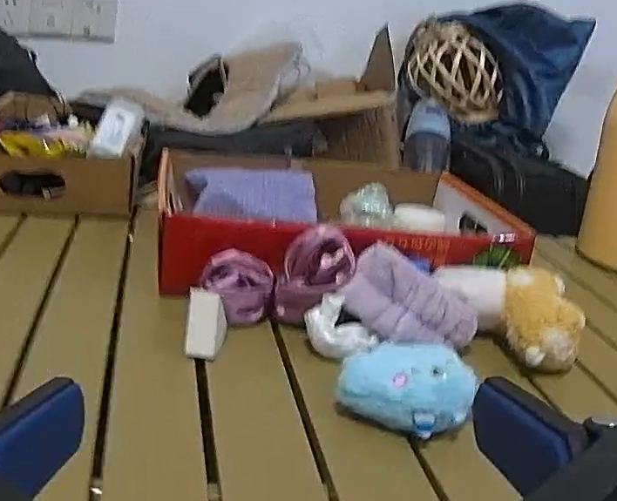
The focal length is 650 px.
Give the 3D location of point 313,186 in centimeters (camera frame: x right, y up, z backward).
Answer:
(0.5, 6.8, -69.7)

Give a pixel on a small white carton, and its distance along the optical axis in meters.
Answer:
[206, 324], 0.420 meters

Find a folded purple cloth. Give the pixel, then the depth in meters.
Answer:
(254, 193), 0.665 meters

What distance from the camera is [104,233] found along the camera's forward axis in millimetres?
620

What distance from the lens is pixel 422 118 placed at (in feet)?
3.11

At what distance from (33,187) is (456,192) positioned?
1.491ft

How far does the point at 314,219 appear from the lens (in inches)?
26.55

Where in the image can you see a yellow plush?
[542, 320]

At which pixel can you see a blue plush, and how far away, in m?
(407, 394), 0.358 m

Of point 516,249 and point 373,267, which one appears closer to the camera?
point 373,267

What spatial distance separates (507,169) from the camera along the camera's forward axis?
0.81 meters

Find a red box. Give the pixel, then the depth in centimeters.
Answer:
(255, 236), 49.2 centimeters

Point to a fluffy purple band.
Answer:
(411, 307)

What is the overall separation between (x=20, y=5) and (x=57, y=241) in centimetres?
74.1

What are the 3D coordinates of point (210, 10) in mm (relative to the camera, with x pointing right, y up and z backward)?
(-184, 455, -1164)

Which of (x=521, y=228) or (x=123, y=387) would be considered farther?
(x=521, y=228)

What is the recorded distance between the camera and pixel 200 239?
48.7 centimetres

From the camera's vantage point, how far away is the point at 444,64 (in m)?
1.14

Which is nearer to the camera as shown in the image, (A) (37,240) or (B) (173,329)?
(B) (173,329)

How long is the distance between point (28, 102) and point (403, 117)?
70.0cm

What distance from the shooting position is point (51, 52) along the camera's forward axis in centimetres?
112.6

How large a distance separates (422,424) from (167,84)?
99.6 centimetres

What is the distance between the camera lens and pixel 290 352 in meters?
0.45
